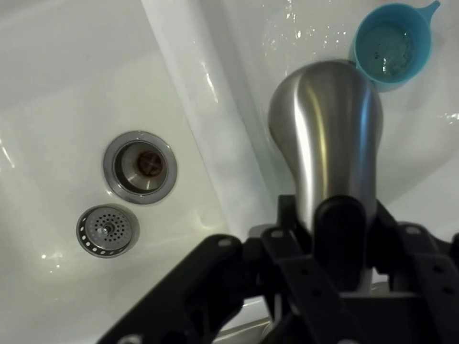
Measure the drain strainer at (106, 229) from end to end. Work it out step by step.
Physical size ~ 7.8 cm
Edges: (106, 205), (106, 257)
Apparent size = 257 - 205 = 52 px
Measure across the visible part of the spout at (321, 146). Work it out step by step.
Physical size ~ 4.3 cm
Edges: (281, 153), (380, 136)
Apparent size = sqrt((380 - 281)**2 + (153 - 136)**2) = 100 px
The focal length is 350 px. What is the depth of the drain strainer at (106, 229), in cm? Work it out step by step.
Distance = focal length * physical size / apparent size = 350 * 7.8 / 52 = 52.5 cm
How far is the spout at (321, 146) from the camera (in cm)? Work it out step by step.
Distance = focal length * physical size / apparent size = 350 * 4.3 / 100 = 15.1 cm
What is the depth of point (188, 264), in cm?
10.8
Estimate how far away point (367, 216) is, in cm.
13.9
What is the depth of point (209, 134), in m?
0.357
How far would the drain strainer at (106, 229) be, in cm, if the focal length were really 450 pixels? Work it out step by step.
Distance = focal length * physical size / apparent size = 450 * 7.8 / 52 = 67.5 cm
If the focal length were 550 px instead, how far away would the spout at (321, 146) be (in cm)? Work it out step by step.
Distance = focal length * physical size / apparent size = 550 * 4.3 / 100 = 23.6 cm
